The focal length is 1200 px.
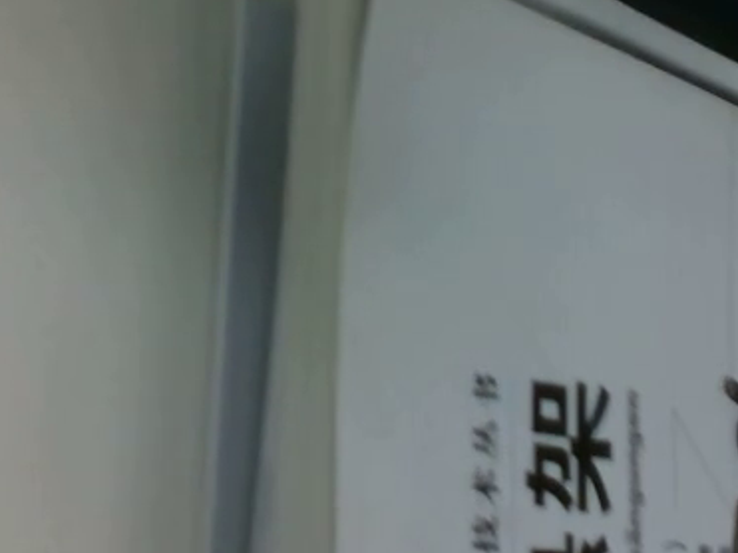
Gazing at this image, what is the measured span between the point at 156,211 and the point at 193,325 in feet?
0.078

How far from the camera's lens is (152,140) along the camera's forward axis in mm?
240

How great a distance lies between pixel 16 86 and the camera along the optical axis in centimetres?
22.3

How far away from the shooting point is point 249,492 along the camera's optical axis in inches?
9.39

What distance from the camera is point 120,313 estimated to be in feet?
0.752

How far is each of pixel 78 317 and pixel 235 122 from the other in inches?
2.22

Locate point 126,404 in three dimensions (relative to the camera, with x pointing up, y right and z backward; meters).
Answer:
(-0.024, -0.046, -0.226)

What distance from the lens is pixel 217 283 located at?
0.799 feet

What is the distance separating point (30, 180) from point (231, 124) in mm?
48

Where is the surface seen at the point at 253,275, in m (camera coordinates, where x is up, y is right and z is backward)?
(0.000, -0.024, -0.249)

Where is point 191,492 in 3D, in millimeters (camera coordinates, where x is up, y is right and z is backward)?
(-42, -34, -231)

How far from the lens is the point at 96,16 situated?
9.33 inches

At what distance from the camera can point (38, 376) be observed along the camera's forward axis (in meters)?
0.217

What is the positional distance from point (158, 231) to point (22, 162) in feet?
0.097

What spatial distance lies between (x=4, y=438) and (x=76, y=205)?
1.80 inches

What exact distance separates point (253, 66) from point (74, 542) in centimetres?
10.6

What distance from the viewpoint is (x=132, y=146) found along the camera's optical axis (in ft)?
0.777

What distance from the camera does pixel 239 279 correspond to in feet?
0.809
